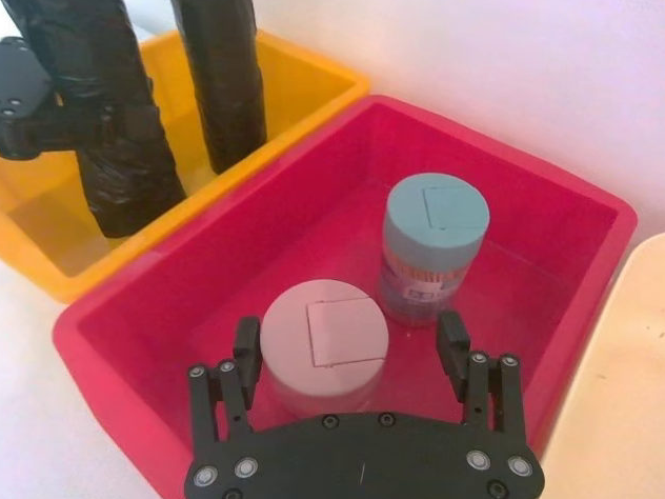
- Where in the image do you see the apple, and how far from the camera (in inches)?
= No apple visible
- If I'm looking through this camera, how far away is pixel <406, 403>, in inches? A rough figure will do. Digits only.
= 9
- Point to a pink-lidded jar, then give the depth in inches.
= <323, 350>, 6 inches
